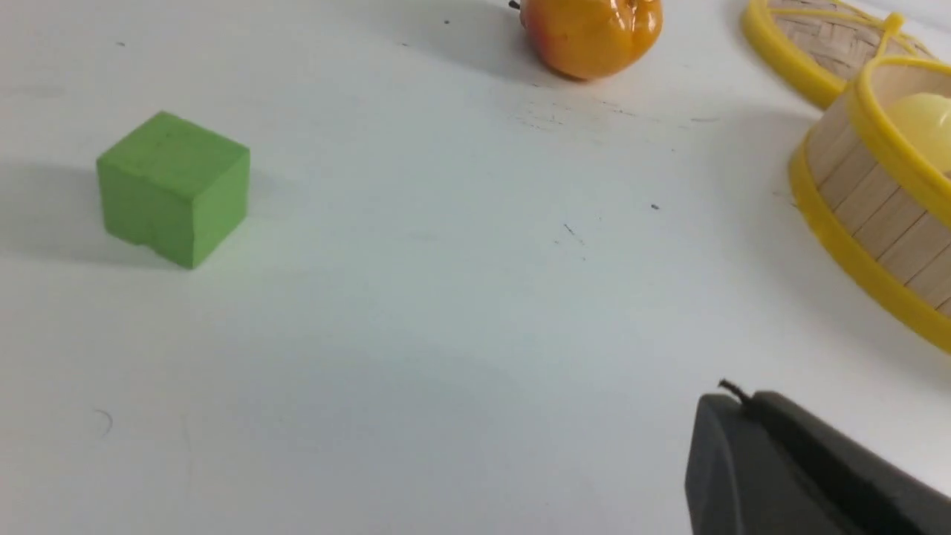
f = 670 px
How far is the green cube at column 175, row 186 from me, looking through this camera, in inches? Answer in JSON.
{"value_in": 8.6}
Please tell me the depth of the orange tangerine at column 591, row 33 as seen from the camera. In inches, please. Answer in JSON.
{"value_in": 14.9}
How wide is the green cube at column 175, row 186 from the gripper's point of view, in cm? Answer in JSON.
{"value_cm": 5.4}
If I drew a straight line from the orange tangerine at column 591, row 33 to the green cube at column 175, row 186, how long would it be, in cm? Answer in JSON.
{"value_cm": 25.1}
